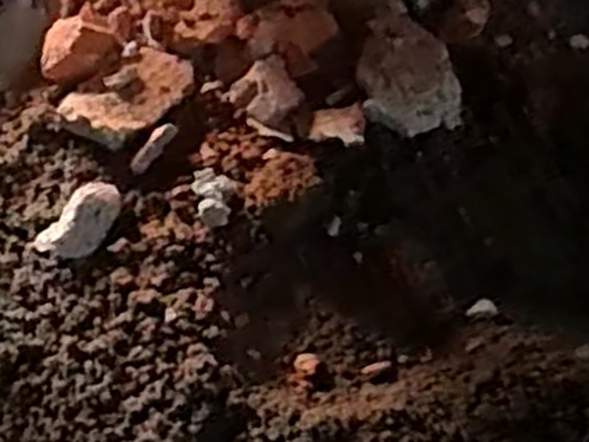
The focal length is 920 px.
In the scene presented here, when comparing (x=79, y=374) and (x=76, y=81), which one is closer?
(x=79, y=374)

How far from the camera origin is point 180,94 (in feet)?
1.631

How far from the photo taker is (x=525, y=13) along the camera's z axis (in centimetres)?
56.9

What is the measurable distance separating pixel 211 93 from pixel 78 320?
0.142 m

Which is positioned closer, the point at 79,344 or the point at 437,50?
the point at 79,344

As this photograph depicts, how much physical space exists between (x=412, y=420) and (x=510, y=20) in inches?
10.06

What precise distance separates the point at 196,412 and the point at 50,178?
0.493 feet

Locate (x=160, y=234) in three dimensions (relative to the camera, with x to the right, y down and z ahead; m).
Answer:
(-0.070, 0.007, 0.475)

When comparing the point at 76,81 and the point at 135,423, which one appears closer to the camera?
the point at 135,423

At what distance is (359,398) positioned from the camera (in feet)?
1.525

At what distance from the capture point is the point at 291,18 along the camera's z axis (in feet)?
1.656

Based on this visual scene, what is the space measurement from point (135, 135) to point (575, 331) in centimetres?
24.8

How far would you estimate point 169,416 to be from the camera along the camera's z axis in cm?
44.5

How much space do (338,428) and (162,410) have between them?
8.5 cm

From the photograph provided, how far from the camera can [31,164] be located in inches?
19.39

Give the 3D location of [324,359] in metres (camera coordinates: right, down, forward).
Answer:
(0.015, 0.071, 0.476)

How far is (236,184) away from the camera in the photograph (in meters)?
0.482

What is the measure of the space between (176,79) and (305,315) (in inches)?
5.69

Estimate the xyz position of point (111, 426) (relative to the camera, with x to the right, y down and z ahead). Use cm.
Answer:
(-8.9, 10.0, 44.3)

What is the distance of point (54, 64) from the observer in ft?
1.621

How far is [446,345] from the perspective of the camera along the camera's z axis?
18.90 inches
